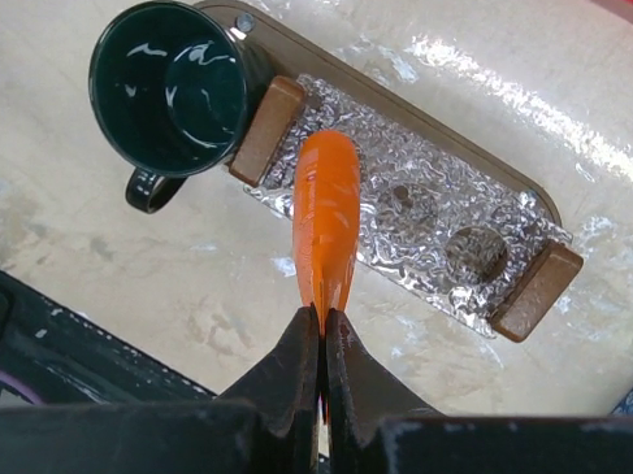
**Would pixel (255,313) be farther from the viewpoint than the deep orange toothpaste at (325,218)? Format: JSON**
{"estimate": true}

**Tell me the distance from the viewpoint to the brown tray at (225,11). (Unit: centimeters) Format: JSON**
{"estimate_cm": 33.8}

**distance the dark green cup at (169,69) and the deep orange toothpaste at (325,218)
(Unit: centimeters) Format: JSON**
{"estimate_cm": 22.3}

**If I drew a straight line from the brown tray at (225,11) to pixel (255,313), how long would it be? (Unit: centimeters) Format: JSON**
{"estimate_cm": 22.7}

